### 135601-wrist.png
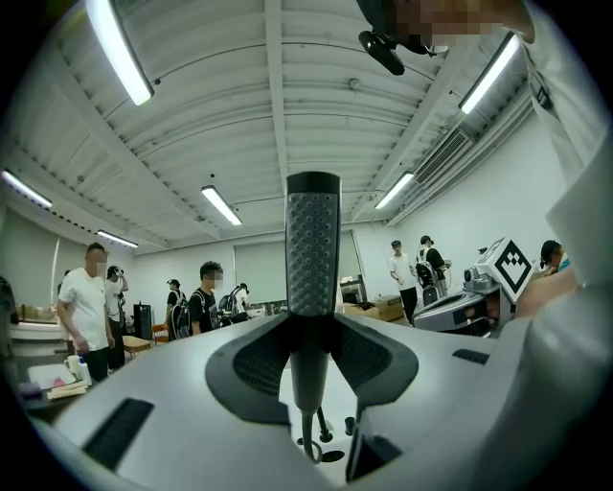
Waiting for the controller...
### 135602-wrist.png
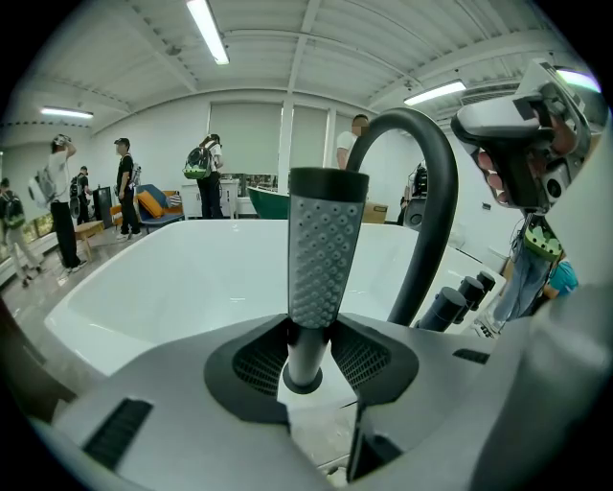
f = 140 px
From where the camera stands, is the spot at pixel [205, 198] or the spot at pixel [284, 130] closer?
spot at pixel [205, 198]
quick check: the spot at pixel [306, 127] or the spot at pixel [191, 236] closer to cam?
spot at pixel [191, 236]
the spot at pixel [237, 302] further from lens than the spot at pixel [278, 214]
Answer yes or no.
no
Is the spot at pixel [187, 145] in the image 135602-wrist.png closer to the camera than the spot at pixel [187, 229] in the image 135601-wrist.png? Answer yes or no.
yes
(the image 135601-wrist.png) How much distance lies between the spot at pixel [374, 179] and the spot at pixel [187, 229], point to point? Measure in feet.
13.9
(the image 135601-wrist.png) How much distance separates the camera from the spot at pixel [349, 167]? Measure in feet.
6.8
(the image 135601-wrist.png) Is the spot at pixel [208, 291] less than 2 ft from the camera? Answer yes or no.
no
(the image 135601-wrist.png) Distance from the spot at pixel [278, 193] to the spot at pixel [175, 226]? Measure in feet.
8.3
